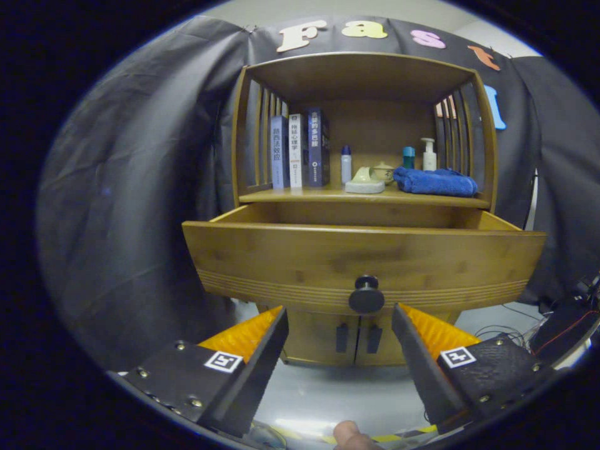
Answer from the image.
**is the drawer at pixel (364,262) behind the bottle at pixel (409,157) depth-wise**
no

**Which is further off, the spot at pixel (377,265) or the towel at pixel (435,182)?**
That would be the towel at pixel (435,182).

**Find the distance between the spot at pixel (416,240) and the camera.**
It's roughly 18.9 cm from the lens.

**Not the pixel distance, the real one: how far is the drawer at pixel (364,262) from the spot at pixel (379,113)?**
My estimate is 65.4 cm.

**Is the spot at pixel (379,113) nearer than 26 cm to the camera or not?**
no

